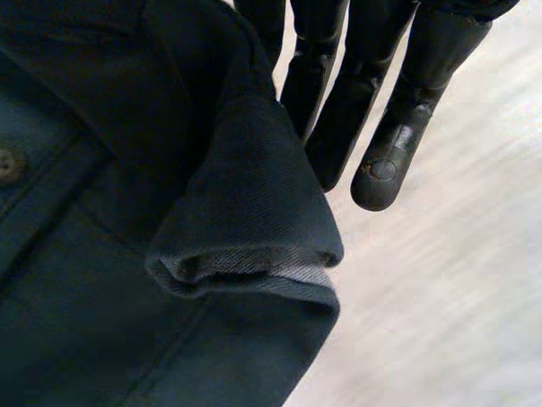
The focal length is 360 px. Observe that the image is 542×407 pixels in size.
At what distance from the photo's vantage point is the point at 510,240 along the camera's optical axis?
48.7 centimetres

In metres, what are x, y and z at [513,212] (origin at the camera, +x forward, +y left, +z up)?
(0.486, -0.334, -0.012)

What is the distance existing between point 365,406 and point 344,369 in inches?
2.44

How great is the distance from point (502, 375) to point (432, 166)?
0.303m

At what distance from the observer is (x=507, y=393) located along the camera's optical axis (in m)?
0.484

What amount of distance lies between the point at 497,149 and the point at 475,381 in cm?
32.8

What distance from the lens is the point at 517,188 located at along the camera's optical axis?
1.593 feet

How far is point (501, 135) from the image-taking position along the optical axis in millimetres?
495

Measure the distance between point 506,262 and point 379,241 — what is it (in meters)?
0.172

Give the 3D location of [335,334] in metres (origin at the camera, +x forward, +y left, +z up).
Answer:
(0.584, -0.106, -0.215)

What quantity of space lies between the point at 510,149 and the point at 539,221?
10.4cm

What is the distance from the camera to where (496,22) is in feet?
1.644

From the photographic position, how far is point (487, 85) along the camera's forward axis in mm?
503

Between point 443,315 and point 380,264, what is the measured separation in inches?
4.42

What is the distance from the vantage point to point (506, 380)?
1.590 feet

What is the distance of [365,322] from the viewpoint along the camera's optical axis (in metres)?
0.564

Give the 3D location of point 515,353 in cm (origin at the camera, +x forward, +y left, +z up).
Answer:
(48.2, -33.2, -20.3)

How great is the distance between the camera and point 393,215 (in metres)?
0.551
